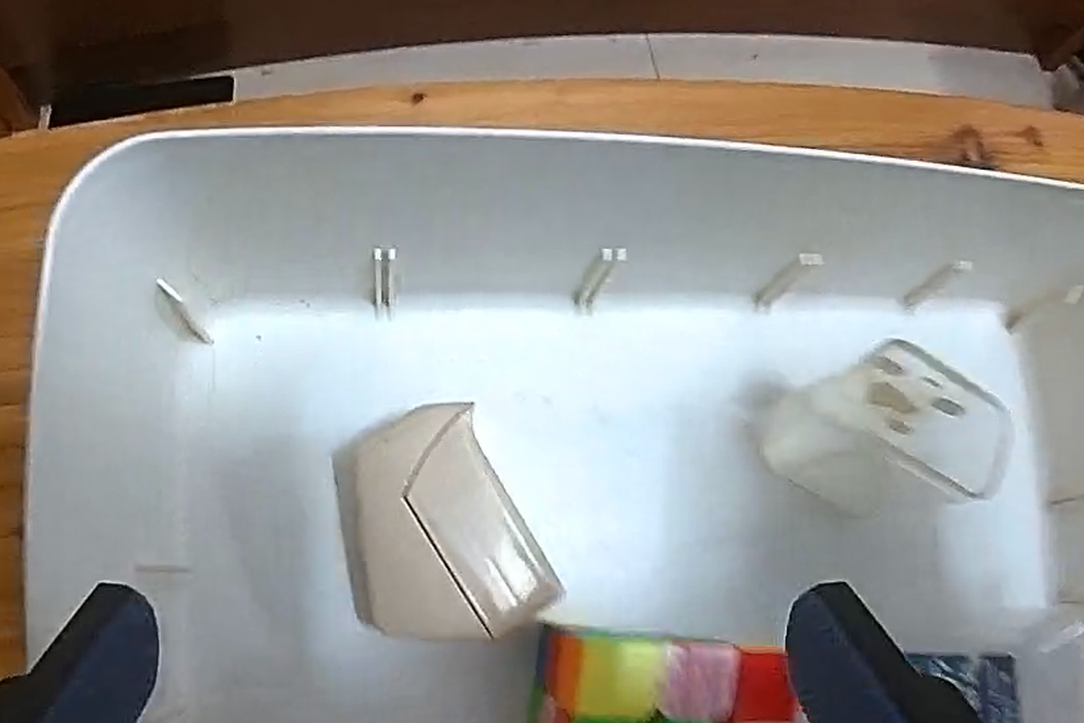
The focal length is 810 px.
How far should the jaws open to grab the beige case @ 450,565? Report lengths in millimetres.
41
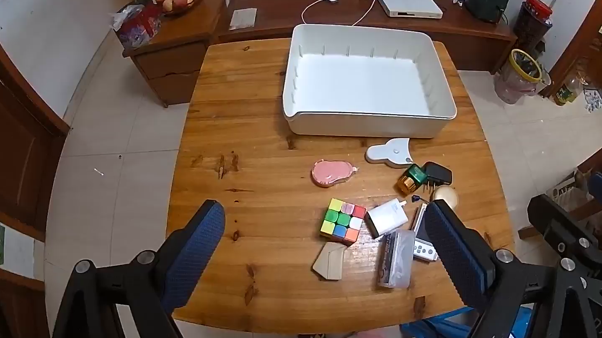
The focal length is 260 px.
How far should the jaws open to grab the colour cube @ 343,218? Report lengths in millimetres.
53
